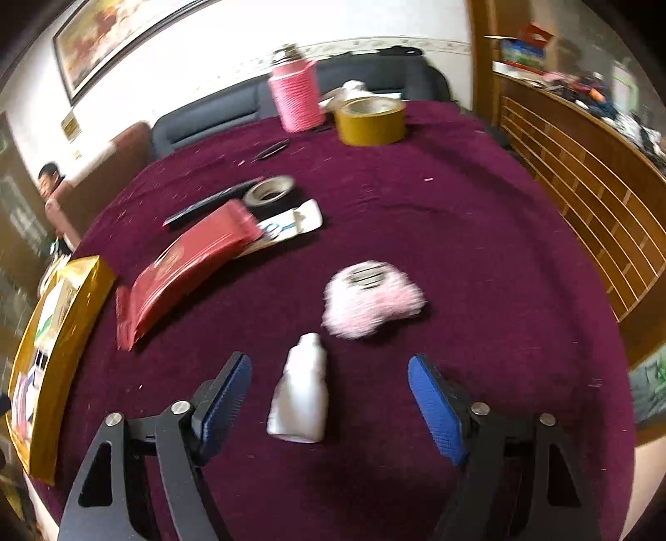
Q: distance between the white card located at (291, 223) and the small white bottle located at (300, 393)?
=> Roughly 14.3 centimetres
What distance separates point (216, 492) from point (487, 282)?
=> Roughly 23.6 centimetres
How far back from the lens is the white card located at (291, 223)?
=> Roughly 21.3 centimetres
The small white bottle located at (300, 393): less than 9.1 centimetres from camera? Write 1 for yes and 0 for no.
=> 0
